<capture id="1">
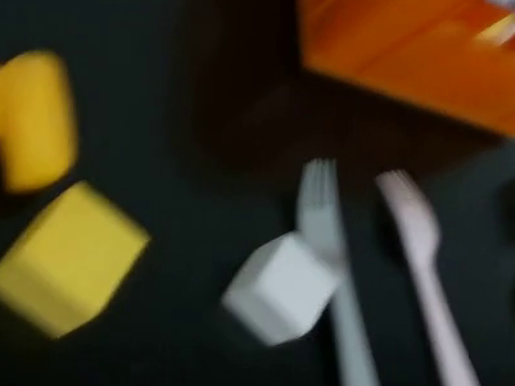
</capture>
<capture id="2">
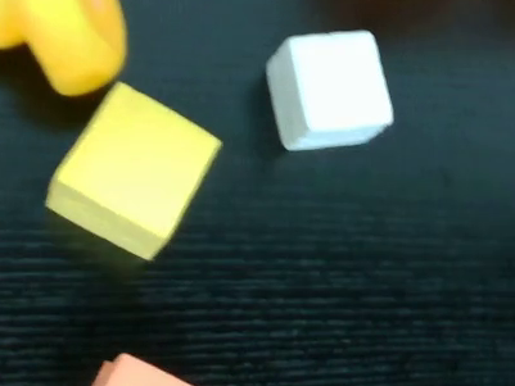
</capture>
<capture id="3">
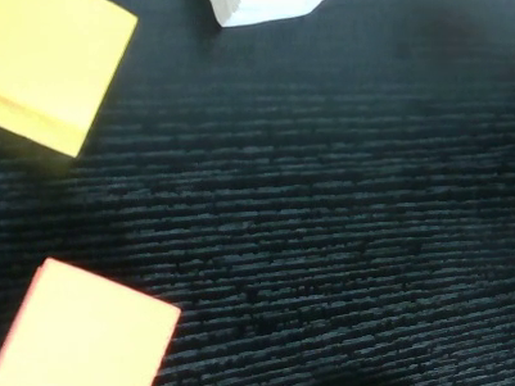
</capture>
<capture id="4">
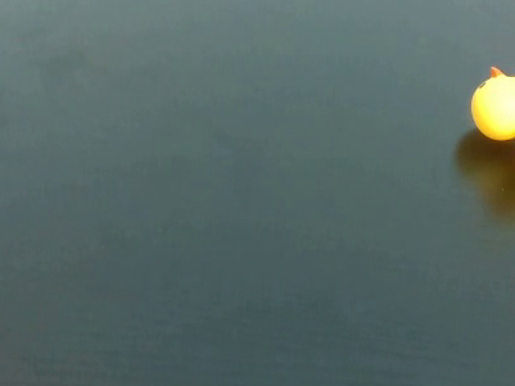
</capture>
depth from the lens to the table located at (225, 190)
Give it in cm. ~32.0 centimetres
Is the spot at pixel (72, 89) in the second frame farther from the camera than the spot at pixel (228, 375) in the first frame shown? No
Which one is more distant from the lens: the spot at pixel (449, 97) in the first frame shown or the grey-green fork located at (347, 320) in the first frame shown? The spot at pixel (449, 97) in the first frame shown
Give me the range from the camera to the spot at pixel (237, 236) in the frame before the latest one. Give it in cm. ~25.2 centimetres
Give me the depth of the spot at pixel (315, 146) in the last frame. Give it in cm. ~34.7 centimetres
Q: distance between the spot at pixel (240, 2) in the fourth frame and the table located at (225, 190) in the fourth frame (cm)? ~15.8 centimetres
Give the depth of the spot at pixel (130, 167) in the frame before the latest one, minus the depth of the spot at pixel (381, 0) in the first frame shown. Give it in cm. -15.0 centimetres
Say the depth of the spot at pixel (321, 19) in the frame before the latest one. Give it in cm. ~27.6 centimetres
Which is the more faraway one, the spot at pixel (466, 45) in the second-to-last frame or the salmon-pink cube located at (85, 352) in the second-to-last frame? The spot at pixel (466, 45) in the second-to-last frame
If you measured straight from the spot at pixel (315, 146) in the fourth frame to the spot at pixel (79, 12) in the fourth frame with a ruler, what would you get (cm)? ~15.2 centimetres
